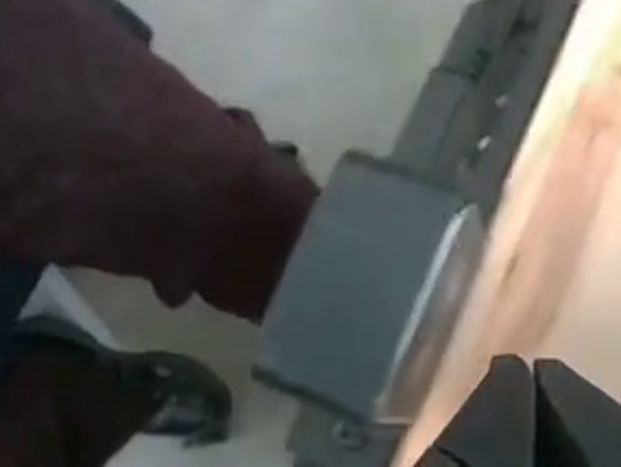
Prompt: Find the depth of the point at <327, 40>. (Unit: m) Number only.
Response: 0.871

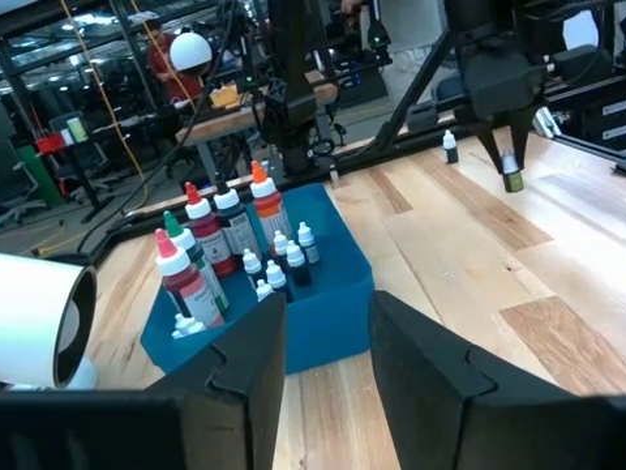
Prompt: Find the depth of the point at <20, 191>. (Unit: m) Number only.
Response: 3.536

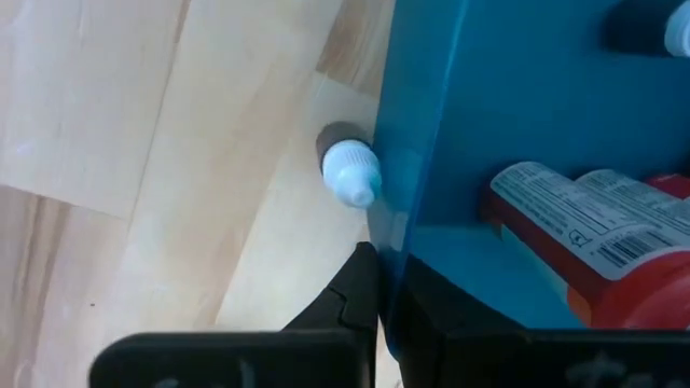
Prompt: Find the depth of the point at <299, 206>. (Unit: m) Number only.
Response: 0.142

